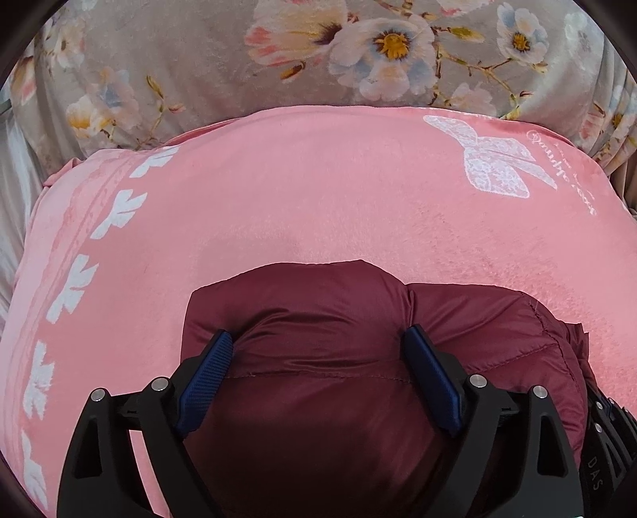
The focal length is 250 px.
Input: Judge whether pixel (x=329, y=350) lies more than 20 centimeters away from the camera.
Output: No
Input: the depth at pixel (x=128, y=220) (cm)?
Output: Around 28.4 centimeters
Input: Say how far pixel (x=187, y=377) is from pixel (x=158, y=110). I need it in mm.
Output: Around 565 millimeters
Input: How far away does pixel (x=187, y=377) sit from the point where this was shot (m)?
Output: Around 0.075 meters
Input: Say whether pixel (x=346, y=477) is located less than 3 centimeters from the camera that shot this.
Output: No
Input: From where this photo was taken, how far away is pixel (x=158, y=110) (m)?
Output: Around 0.366 meters
